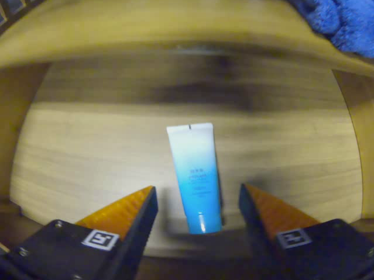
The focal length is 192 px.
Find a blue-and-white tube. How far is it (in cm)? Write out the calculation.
Location: (194, 175)
Endpoints: (177, 181), (218, 176)
Apparent span = √((218 - 177)² + (181 - 176)²) = 41 px
Real span ≈ 3.6 cm
Depth = focal length · real span / apparent span = 192 · 3.6 / 41 = 16.9 cm
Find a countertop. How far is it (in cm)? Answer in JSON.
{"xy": [126, 16], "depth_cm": 13.1}
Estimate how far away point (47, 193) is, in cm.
15.3
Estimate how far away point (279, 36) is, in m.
0.125
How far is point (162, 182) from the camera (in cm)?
18.2
